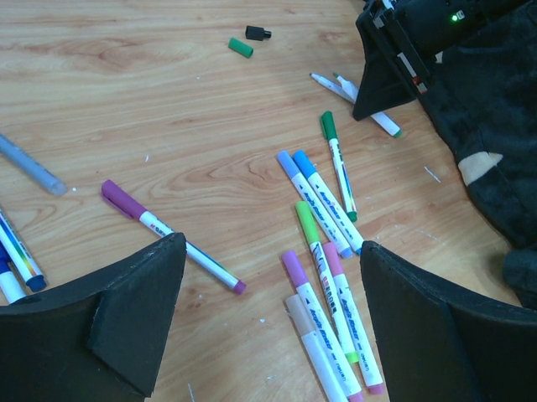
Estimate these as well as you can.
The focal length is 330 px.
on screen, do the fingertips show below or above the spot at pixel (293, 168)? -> The fingertips appear below the spot at pixel (293, 168) in the image.
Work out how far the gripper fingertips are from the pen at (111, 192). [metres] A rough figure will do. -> The gap is 0.17 metres.
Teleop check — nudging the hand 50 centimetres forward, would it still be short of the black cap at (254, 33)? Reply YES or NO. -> NO.
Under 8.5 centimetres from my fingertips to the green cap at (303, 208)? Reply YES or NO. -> NO.
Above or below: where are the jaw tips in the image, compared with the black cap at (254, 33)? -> In the image, the jaw tips are below the black cap at (254, 33).
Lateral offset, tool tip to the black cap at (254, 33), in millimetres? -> Roughly 32 millimetres to the left.
